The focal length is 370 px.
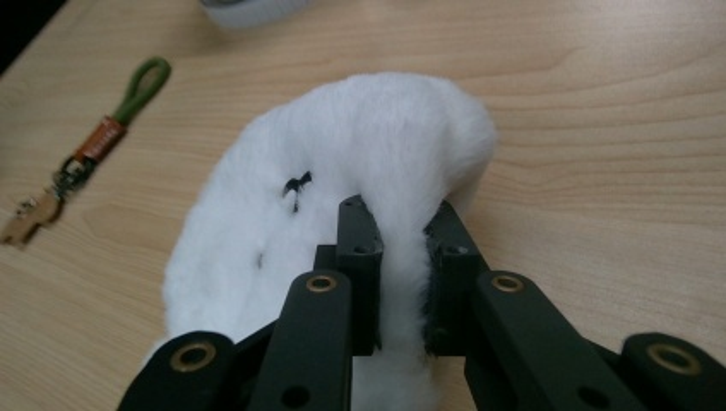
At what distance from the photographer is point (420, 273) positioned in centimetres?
8.7

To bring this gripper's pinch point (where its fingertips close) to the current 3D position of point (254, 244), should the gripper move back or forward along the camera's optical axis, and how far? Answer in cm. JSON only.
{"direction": "forward", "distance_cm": 2.4}

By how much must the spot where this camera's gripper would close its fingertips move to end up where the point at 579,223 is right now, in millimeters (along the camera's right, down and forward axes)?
(70, 0, 23)

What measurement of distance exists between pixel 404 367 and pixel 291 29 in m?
0.247

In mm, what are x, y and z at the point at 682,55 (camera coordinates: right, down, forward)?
(130, -61, 151)

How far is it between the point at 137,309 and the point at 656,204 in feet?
0.770

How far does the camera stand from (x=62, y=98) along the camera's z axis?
35.4cm

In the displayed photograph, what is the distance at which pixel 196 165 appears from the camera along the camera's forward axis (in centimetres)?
23.0

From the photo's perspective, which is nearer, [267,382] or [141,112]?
[267,382]

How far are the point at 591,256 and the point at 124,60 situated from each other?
0.400m

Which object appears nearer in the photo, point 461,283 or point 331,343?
point 331,343

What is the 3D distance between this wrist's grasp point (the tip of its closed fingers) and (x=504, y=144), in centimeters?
7.8

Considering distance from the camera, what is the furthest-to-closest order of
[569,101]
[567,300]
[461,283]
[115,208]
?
[115,208]
[569,101]
[567,300]
[461,283]

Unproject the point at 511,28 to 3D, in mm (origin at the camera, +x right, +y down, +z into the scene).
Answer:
(77, -91, 190)

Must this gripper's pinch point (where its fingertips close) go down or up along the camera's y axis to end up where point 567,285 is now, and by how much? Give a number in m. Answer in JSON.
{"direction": "down", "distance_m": 0.021}

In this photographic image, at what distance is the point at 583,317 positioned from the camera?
4.76 inches

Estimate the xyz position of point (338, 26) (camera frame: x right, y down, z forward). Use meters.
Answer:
(-0.016, -0.118, 0.245)

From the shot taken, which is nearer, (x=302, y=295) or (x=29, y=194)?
(x=302, y=295)

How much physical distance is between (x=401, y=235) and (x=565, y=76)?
5.10 inches

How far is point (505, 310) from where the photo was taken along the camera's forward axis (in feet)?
0.209

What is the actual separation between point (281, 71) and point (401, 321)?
20.5 centimetres

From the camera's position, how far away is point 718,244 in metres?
0.117

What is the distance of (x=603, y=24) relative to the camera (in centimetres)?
17.1

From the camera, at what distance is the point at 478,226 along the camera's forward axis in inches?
5.83

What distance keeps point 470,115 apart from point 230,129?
0.583 ft

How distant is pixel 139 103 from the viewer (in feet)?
0.937

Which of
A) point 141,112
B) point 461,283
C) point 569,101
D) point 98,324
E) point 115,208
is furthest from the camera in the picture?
point 141,112
